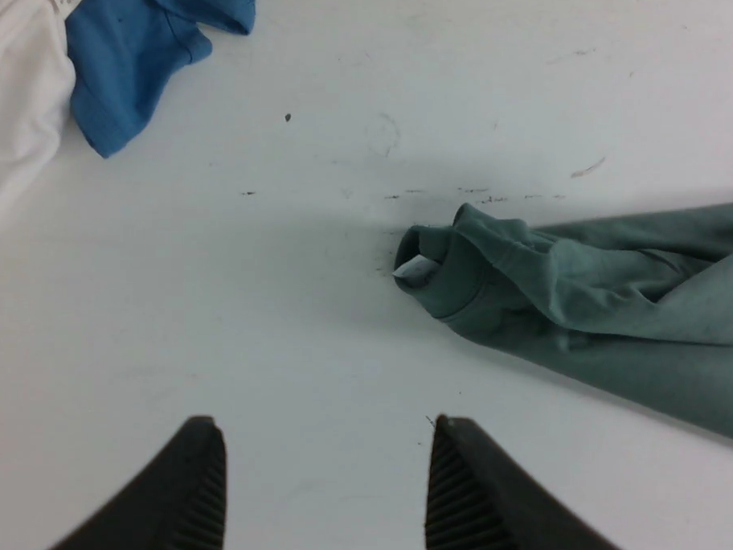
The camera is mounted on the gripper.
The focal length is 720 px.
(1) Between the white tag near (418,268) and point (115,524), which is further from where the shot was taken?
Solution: The white tag near (418,268)
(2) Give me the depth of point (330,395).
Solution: About 37.7 centimetres
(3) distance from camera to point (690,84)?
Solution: About 45.1 centimetres
